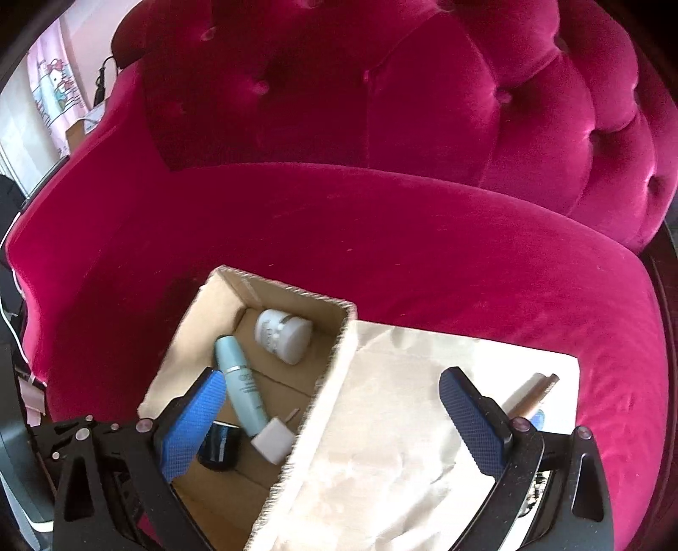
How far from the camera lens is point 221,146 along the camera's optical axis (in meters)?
0.385

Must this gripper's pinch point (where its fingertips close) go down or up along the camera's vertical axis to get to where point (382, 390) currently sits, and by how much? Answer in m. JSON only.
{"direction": "down", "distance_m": 0.046}

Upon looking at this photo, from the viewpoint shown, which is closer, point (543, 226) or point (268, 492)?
point (268, 492)

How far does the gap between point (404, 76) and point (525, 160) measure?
0.690 ft

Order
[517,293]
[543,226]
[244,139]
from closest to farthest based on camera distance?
[517,293], [543,226], [244,139]

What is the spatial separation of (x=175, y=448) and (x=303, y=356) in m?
0.156

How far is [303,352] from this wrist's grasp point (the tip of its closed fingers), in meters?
0.091

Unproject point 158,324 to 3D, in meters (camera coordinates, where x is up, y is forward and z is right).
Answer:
(-0.039, 0.251, -0.204)

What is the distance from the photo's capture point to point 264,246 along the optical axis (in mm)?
294

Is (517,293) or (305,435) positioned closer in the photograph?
(305,435)

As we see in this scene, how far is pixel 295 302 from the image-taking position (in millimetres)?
199

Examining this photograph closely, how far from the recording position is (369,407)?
7.77 inches

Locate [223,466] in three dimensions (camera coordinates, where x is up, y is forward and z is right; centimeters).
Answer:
(-14.0, 16.1, -8.9)

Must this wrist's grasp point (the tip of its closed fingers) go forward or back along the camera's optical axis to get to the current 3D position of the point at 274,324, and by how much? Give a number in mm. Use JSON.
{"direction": "forward", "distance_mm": 71}

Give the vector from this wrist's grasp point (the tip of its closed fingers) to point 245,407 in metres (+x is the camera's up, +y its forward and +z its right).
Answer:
(-0.054, 0.052, -0.070)

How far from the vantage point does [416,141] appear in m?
0.311

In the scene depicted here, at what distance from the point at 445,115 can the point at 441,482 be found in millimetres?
409

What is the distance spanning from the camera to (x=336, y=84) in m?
0.272

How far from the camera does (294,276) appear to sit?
26.8 cm

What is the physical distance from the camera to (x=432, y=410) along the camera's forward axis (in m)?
0.190

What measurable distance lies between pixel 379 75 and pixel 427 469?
43.0 cm

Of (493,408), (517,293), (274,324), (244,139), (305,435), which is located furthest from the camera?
(244,139)

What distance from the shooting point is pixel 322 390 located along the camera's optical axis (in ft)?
0.490

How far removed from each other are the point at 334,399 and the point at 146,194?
1.742 feet

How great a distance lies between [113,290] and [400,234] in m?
0.409

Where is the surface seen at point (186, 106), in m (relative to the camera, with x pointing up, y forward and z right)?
(0.332, 0.324, -0.266)

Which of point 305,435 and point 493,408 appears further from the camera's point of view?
point 305,435
